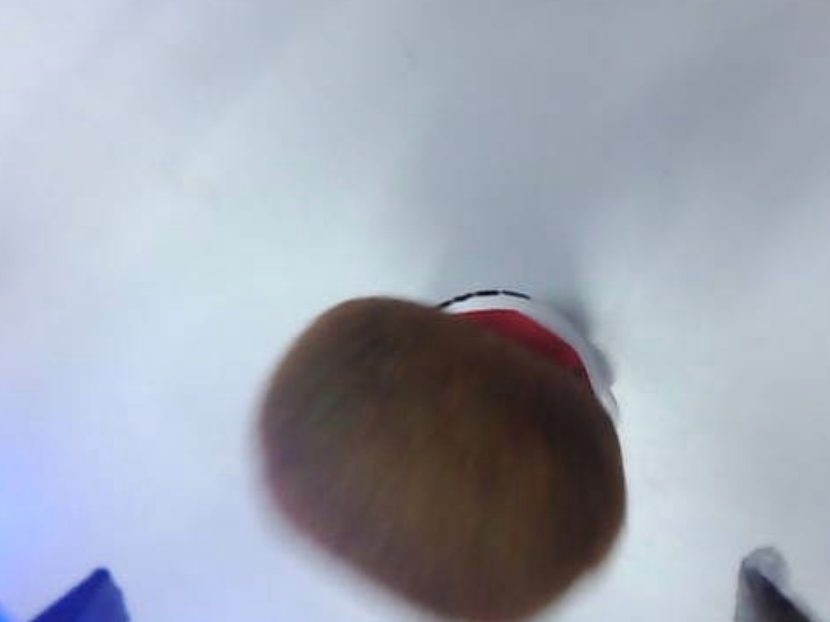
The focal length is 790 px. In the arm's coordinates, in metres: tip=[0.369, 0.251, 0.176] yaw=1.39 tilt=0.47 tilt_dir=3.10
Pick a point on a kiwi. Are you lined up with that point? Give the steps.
Kiwi: pixel (441, 460)
Spot straight below the gripper: (464, 474)
Gap right in the picture ≈ -0.004 m
Gap up in the picture ≈ 0.001 m
Picture right, in the arm's axes = (cos(yaw), sin(yaw)) = (cos(1.39), sin(1.39)) = (0.180, 0.984)
Picture up, in the arm's axes = (-sin(yaw), cos(yaw)) = (-0.984, 0.180)
Move = gap right * picture right + gap up * picture up = -0.004 * (0.180, 0.984) + 0.001 * (-0.984, 0.180) = (-0.002, -0.004) m
Target = tip + move = (0.369, 0.251) + (-0.002, -0.004) = (0.367, 0.247) m
Length of the move = sqrt((-0.002)^2 + (-0.004)^2) = 0.004 m
Lined up (within 0.02 m)? 0.004 < 0.02, so yes
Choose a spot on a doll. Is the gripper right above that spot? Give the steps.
Doll: pixel (535, 329)
Spot straight below the gripper: (464, 474)
Gap right in the picture ≈ 0.009 m
Gap up in the picture ≈ 0.013 m
Picture right, in the arm's axes = (cos(yaw), sin(yaw)) = (cos(1.39), sin(1.39)) = (0.180, 0.984)
Picture up, in the arm's axes = (-sin(yaw), cos(yaw)) = (-0.984, 0.180)
Move = gap right * picture right + gap up * picture up = 0.009 * (0.180, 0.984) + 0.013 * (-0.984, 0.180) = (-0.011, 0.011) m
Target = tip + move = (0.369, 0.251) + (-0.011, 0.011) = (0.358, 0.262) m
Length of the move = sqrt((-0.011)^2 + 0.011^2) = 0.016 m
Lined up (within 0.02 m)? 0.016 < 0.02, so yes
